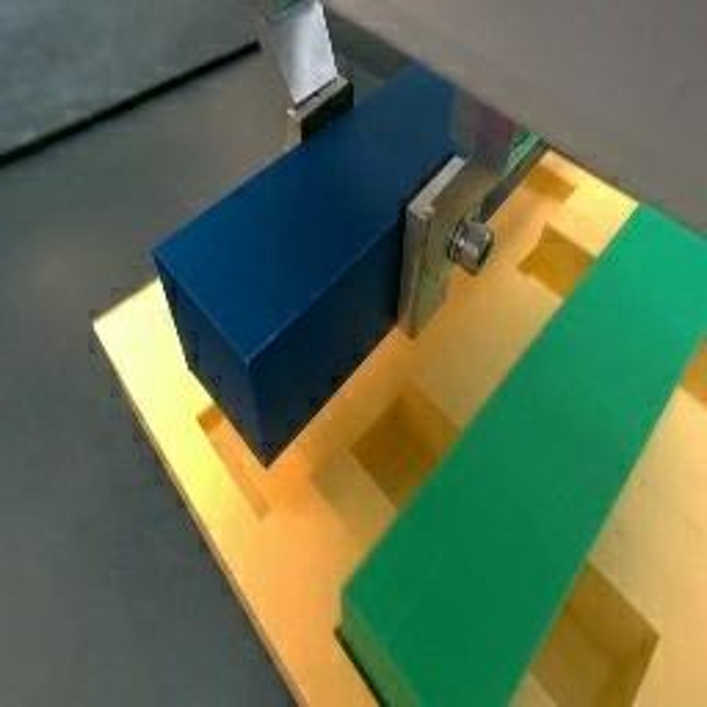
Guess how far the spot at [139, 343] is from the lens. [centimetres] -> 16.8
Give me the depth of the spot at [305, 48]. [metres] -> 0.123
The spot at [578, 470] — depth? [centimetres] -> 11.2
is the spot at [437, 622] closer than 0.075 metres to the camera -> no
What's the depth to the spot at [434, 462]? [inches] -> 6.8
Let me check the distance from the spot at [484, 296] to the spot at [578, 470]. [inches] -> 3.2
